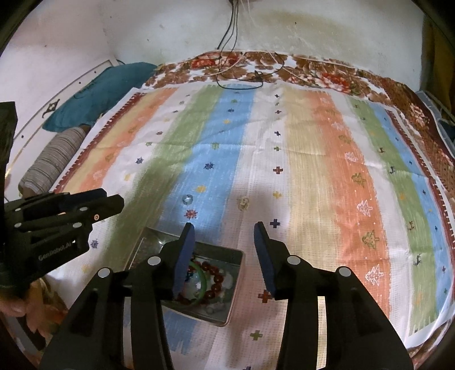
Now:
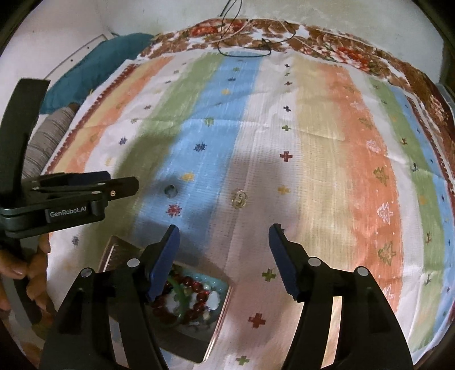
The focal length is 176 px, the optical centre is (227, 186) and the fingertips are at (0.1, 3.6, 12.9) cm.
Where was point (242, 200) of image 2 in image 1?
[246, 203]
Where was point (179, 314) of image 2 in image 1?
[199, 295]
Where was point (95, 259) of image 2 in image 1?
[118, 256]
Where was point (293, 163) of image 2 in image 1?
[284, 175]
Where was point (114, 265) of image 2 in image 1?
[139, 258]
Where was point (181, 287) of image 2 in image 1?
[202, 270]
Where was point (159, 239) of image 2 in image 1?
[178, 237]
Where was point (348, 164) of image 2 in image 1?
[329, 174]
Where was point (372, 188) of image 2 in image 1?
[351, 190]
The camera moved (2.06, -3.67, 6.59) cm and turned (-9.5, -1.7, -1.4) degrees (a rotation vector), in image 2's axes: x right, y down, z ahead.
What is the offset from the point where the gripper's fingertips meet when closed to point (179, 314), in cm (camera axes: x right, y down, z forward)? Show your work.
In image 1: (199, 295)
Lens distortion: too large to triangulate
Depth by eye ≈ 15.8 cm
Right of the camera ≈ -5.5 cm
Down from the camera ≈ 14.8 cm
From the fingertips = (right, down, depth) − fingertips = (-5.5, 14.8, 15.8) − (0.1, 3.6, 12.9) = (-5.6, 11.2, 2.9) cm
Would closing now pinch that exact spot? no
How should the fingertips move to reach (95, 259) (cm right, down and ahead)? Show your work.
In image 1: (118, 256)
Lens distortion: too large to triangulate
Depth by eye ≈ 20.4 cm
Right of the camera ≈ -21.2 cm
Down from the camera ≈ 11.7 cm
From the fingertips = (right, down, depth) − fingertips = (-21.2, 11.7, 20.4) − (0.1, 3.6, 12.9) = (-21.3, 8.1, 7.5) cm
Would closing now pinch that exact spot? no
